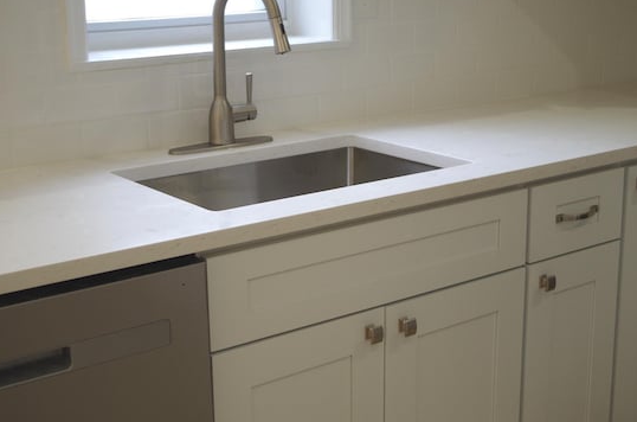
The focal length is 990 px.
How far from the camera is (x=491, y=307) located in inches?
84.0

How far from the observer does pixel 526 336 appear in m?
2.22

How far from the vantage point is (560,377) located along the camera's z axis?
232 centimetres

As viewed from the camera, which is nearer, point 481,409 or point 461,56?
point 481,409

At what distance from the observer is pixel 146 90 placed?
2.28 metres

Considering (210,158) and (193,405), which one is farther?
(210,158)

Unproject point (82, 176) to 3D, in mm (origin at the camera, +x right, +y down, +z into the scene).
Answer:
(-491, -73, 2057)

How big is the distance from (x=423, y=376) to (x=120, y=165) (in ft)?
2.60

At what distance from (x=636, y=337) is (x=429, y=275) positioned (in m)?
0.75

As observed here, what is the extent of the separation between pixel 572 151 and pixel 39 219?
1.19m

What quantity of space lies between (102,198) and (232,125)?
53cm

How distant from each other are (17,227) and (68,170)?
0.42 meters

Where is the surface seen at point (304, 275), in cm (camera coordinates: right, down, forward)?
(-3, 12, 182)

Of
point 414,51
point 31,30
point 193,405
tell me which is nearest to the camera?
point 193,405

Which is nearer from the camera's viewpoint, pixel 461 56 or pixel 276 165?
pixel 276 165

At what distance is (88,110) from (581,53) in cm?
166

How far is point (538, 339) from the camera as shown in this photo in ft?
7.35

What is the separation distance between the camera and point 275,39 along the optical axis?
82.3 inches

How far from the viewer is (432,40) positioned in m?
2.77

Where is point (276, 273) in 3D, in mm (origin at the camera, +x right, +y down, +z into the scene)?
(-76, 112, 1777)

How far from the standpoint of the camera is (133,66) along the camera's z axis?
7.37 ft

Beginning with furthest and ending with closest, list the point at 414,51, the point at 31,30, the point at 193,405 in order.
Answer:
the point at 414,51, the point at 31,30, the point at 193,405

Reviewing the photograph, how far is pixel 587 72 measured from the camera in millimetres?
3160
